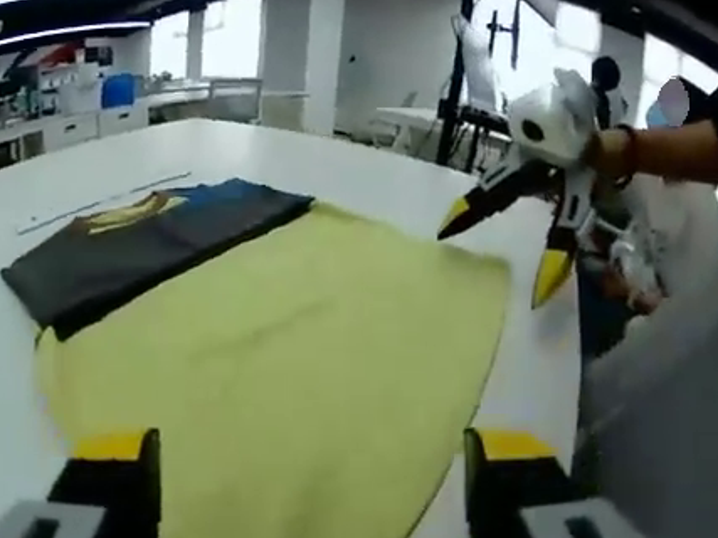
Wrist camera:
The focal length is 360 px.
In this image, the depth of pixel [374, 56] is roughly 446.6 cm.
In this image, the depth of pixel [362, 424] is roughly 17.9 cm.
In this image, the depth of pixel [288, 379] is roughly 19.8 cm.
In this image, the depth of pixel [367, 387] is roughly 20.3 cm.
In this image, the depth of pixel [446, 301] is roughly 29.4 cm.
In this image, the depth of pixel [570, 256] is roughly 25.8 cm.
